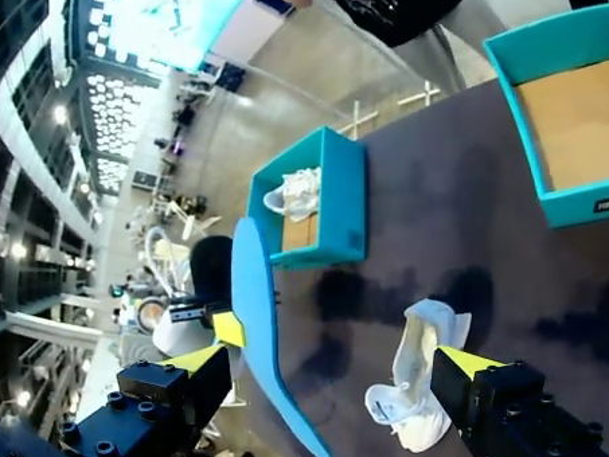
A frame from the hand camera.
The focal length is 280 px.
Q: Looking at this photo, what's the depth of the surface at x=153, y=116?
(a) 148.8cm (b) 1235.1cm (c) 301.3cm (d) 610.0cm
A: d
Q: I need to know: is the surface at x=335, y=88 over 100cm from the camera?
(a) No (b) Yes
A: b
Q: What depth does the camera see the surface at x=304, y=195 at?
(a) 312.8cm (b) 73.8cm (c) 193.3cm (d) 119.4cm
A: b
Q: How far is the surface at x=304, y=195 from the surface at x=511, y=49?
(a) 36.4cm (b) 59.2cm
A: b
